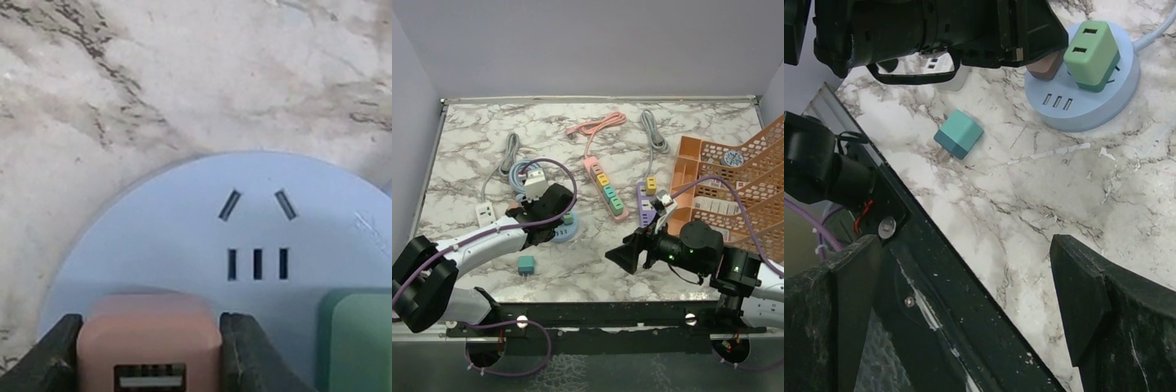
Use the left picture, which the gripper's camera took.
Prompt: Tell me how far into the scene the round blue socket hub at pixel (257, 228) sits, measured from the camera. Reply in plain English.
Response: The round blue socket hub at pixel (257, 228) has a depth from the camera of 166mm.

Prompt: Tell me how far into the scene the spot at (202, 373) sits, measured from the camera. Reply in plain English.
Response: The spot at (202, 373) has a depth from the camera of 120mm.

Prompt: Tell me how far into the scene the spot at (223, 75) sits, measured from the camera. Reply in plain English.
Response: The spot at (223, 75) has a depth from the camera of 196mm.

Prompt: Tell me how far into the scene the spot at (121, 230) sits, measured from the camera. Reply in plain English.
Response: The spot at (121, 230) has a depth from the camera of 166mm.

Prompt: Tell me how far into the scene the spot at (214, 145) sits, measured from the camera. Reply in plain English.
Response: The spot at (214, 145) has a depth from the camera of 196mm.

